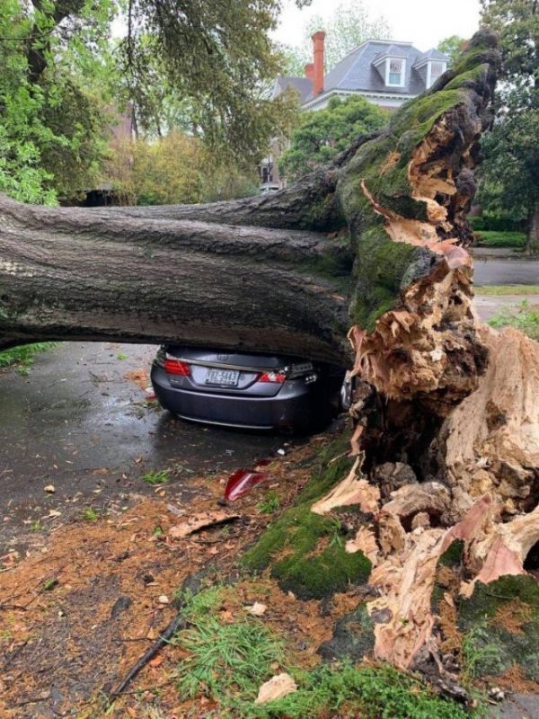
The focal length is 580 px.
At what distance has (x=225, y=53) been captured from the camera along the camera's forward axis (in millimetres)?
12188

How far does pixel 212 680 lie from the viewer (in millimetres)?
2057

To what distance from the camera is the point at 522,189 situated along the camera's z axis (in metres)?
24.3

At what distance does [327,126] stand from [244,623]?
26.8 metres

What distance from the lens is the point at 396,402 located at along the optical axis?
2.99 meters

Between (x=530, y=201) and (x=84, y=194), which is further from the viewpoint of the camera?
(x=530, y=201)

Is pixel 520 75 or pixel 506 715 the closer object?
pixel 506 715

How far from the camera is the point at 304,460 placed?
4.32 m

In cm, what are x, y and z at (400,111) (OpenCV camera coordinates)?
(87, -164, 388)

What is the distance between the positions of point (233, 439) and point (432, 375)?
103 inches

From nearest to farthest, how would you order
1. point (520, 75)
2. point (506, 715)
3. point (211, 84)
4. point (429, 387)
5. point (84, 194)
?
point (506, 715) < point (429, 387) < point (211, 84) < point (84, 194) < point (520, 75)

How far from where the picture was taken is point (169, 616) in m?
2.50

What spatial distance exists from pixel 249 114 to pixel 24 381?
8.83m

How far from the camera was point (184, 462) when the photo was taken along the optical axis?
4.54m

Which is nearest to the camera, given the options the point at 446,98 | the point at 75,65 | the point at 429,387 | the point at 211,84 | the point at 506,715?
the point at 506,715

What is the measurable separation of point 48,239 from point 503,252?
87.6 feet

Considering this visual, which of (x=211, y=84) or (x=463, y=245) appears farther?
(x=211, y=84)

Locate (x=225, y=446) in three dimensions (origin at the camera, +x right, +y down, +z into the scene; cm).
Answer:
(-37, 72, 486)

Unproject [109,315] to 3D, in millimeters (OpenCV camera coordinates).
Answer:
(-1201, -326, 4379)

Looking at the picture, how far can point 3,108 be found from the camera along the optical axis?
8961mm

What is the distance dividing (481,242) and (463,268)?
94.3ft

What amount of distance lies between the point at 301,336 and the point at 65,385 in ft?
11.7

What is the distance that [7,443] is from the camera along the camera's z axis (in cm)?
489
